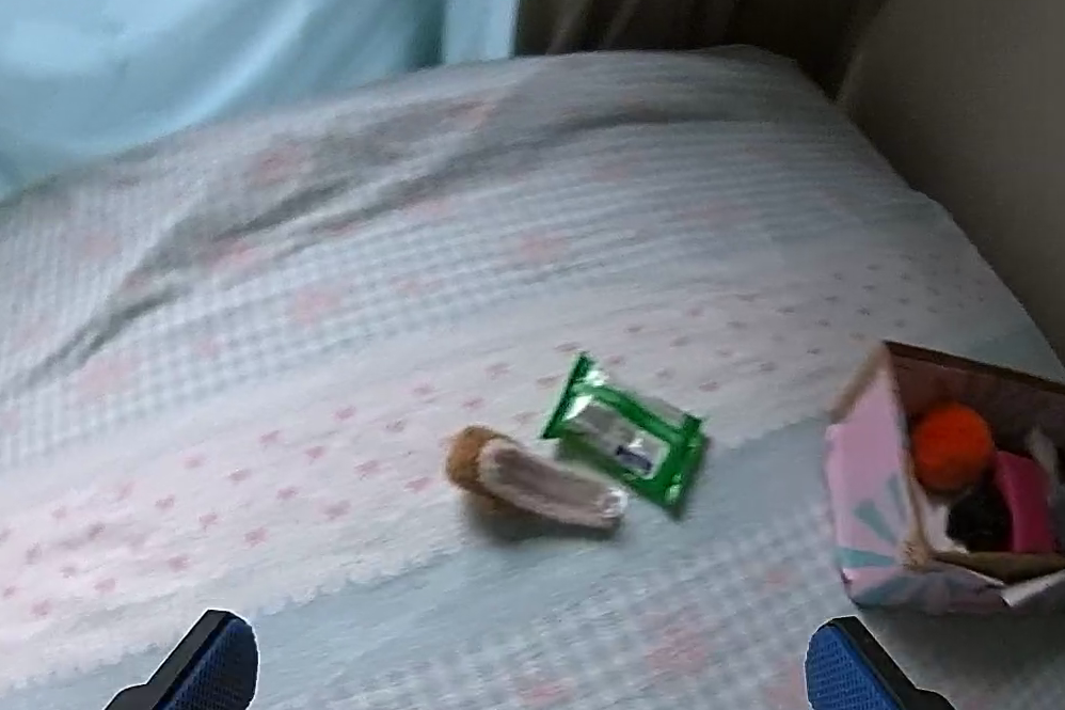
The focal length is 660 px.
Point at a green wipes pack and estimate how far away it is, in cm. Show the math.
Location: (642, 441)
Edge pixels: (561, 395), (695, 470)
Apparent size = sqrt((695 - 561)^2 + (470 - 395)^2) = 154 px
Real size: about 11.6 cm
Depth = focal length * real size / apparent size = 660 * 11.6 / 154 = 49.7 cm
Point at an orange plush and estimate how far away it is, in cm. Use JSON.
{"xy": [951, 437], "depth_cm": 46.8}
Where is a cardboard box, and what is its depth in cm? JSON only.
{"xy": [886, 556], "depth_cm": 42.1}
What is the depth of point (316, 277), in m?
0.550
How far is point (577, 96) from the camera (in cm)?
66.9
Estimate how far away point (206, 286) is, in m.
0.532
